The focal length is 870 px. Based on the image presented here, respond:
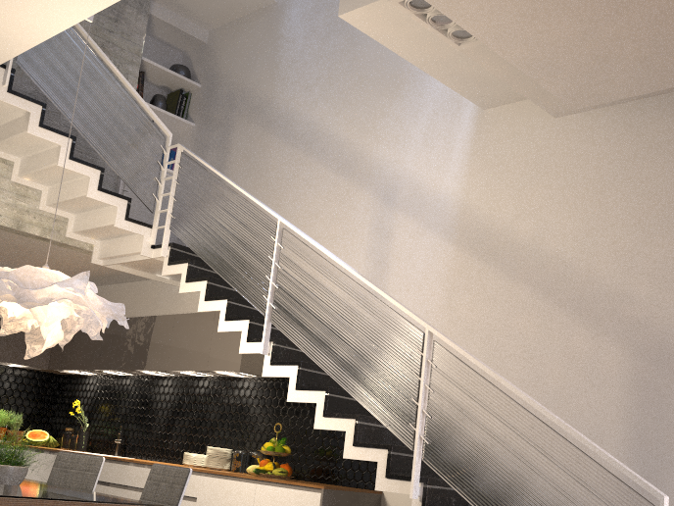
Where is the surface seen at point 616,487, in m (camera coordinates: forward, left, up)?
(4.07, -1.33, -1.12)

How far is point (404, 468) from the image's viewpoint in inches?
205

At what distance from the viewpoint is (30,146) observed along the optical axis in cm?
731

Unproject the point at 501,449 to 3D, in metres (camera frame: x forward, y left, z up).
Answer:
(4.57, -0.87, -1.05)

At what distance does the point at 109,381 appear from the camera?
9.17 meters

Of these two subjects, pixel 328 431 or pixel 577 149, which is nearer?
pixel 577 149

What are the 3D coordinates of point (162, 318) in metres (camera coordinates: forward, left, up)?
(8.16, 1.65, -0.61)

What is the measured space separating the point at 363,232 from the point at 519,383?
1991 mm

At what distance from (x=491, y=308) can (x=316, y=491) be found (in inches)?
68.9

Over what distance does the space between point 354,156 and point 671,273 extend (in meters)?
3.05

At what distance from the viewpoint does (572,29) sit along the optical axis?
4.66 m

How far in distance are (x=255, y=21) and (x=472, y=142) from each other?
3.42 meters

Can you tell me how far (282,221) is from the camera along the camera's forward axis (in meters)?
6.31

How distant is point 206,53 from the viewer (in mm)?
9472

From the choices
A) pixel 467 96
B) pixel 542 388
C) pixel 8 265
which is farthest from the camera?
pixel 8 265

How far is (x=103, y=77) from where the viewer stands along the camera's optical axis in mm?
7309

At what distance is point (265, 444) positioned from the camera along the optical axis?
6655mm

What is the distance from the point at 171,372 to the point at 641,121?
4.61 m

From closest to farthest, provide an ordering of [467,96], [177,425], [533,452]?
[533,452], [467,96], [177,425]

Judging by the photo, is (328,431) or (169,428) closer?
(328,431)

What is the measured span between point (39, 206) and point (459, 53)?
4.06 metres

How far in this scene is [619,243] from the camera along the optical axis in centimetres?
545

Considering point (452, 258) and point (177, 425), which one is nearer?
point (452, 258)
